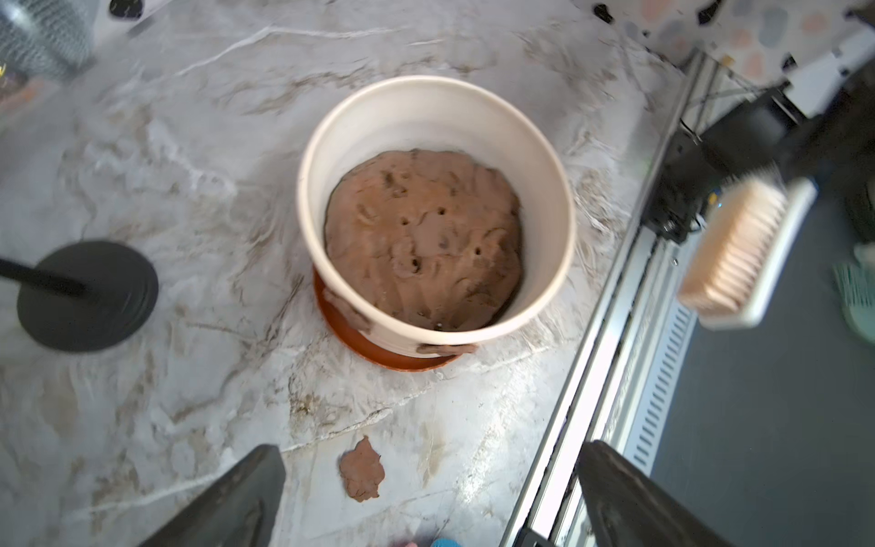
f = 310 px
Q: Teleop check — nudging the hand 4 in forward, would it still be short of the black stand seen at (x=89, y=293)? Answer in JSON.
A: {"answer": true}
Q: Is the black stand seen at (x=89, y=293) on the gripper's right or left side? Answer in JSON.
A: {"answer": "left"}
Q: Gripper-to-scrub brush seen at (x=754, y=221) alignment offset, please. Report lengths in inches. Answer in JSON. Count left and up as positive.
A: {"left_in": -7.7, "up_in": 1.4}
